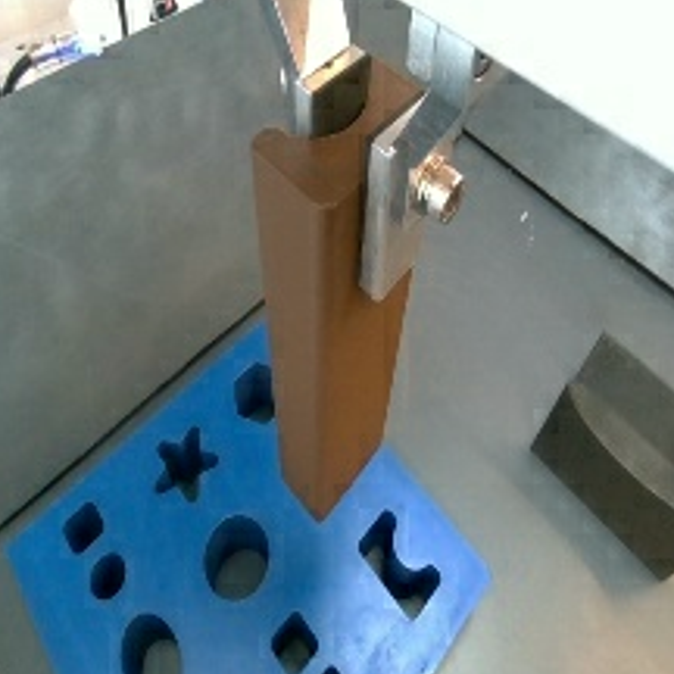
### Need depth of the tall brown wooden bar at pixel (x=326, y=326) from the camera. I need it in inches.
6

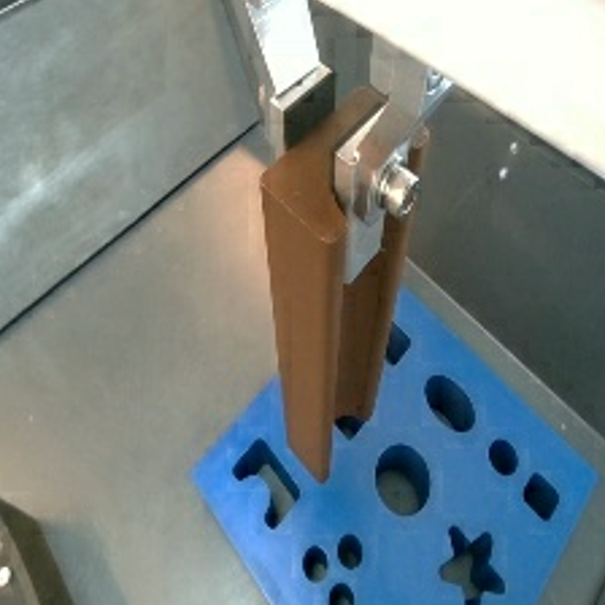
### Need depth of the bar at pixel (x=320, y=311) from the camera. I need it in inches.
6

